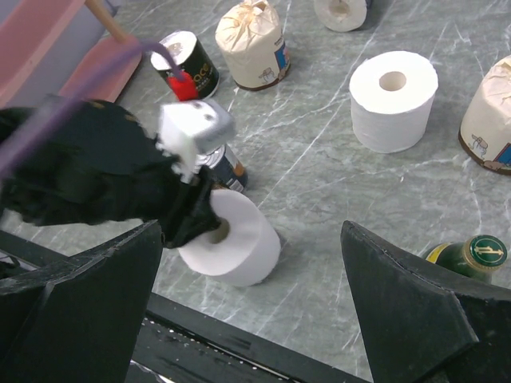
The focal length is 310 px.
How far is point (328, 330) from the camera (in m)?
0.418
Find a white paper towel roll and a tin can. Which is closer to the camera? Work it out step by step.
White paper towel roll: pixel (394, 85), depth ≈ 44.3 cm
Tin can: pixel (231, 175), depth ≈ 48.9 cm
Depths: 44.3 < 48.9
Closer: white paper towel roll
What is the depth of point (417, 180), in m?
0.463
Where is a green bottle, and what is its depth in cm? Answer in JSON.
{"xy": [474, 258], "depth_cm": 24.3}
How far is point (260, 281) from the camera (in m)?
0.459
